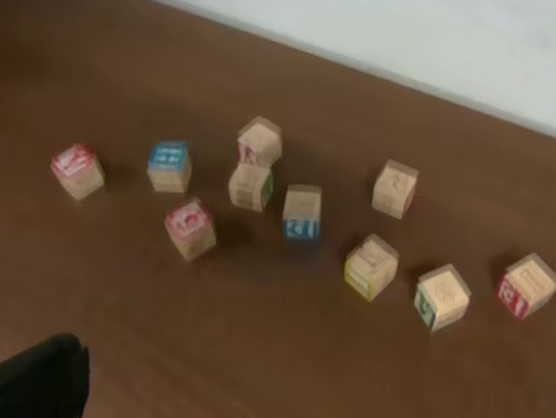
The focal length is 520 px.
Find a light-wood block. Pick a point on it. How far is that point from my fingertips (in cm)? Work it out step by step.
Where the fingertips would meet: at (332, 362), depth ≈ 9.5 cm
Light-wood block: at (396, 181), depth ≈ 46.6 cm
Ahead = object depth − fingertip depth = 46.6 − 9.5 = 37.1 cm
Right of the fingertips ≈ 5.7 cm
Down from the fingertips ≈ -2.7 cm
Total distance = √(ahead² + right² + down²) = √(37.1² + 5.7² + (-2.7)²) = 37.6 cm
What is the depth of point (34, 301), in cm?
41.6
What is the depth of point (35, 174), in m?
0.502
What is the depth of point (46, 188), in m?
0.490
